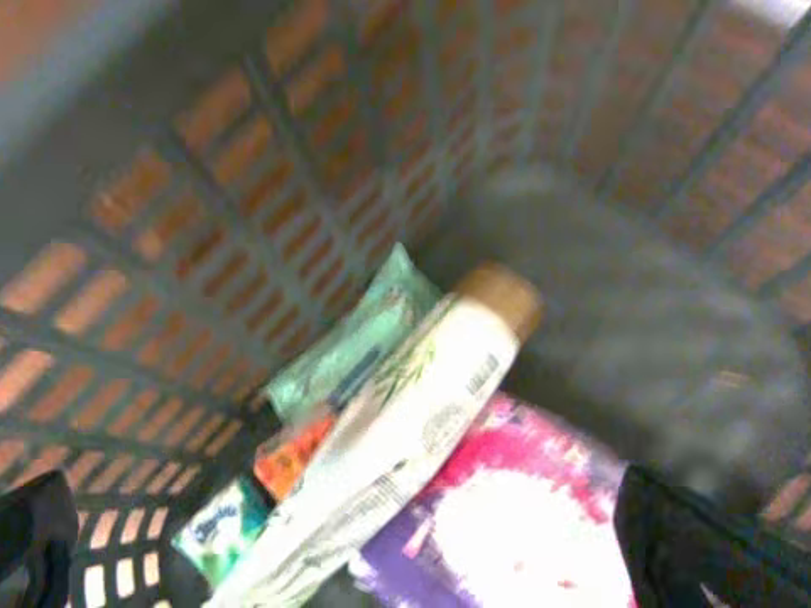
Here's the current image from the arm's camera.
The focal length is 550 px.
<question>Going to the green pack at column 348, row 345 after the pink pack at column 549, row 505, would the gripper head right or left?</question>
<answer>Left</answer>
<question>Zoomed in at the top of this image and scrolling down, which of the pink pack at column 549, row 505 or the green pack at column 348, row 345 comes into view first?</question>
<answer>The green pack</answer>
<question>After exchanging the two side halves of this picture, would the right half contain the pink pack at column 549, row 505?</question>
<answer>No</answer>
